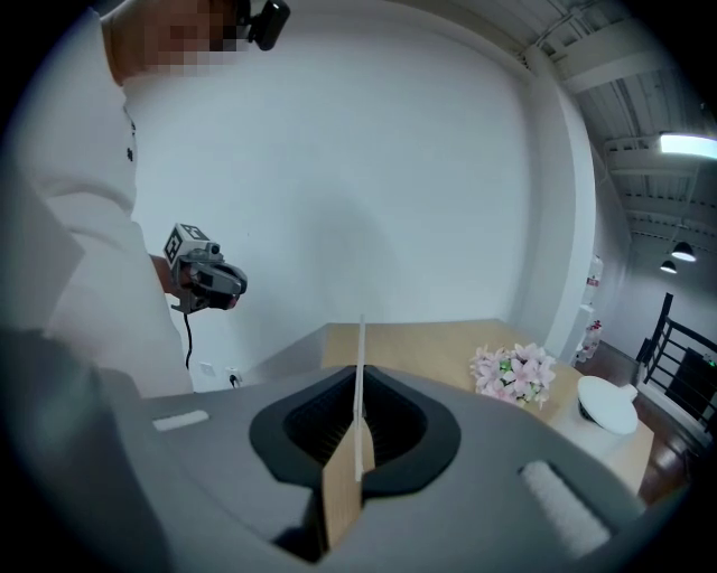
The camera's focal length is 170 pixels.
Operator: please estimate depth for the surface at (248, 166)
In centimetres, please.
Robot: 54.1 cm.
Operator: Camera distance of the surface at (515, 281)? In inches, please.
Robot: 31.7 in.
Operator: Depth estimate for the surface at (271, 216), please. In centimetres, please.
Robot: 60.7 cm.
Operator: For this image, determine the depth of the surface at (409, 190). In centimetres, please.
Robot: 62.8 cm.
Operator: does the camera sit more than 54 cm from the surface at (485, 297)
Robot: Yes.
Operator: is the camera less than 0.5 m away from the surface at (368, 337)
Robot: No.
